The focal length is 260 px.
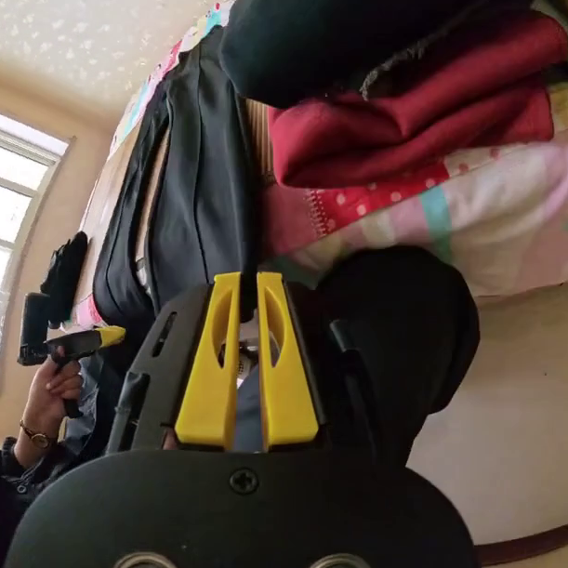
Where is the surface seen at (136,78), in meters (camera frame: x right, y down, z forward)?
(-0.930, -1.387, 1.225)

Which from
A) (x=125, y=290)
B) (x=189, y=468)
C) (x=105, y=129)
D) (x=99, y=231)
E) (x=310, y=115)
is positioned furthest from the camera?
(x=105, y=129)

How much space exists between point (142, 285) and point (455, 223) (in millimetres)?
420

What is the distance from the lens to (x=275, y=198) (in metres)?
0.234

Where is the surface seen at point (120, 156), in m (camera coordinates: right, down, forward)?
(-0.676, -0.547, 0.881)

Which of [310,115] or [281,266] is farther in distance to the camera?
[281,266]

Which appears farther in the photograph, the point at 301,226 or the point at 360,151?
the point at 301,226

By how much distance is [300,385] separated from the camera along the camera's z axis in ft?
0.237

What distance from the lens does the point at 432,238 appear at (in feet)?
0.612

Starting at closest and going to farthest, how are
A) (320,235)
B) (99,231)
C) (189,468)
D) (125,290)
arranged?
(189,468), (320,235), (125,290), (99,231)

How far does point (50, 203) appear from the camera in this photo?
1.209 meters

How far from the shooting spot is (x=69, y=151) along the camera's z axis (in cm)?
131.2

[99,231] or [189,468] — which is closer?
[189,468]

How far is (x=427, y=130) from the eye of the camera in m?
0.136

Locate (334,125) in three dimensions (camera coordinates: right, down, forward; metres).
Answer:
(0.034, -0.097, 0.143)

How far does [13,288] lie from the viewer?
38.84 inches

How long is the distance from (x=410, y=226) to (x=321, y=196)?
75mm

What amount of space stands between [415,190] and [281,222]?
117 mm

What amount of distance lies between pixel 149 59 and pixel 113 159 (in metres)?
0.842

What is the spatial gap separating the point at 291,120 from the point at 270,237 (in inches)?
4.25

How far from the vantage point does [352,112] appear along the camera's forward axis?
14.1cm

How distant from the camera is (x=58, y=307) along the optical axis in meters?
0.657

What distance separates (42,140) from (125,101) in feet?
2.335
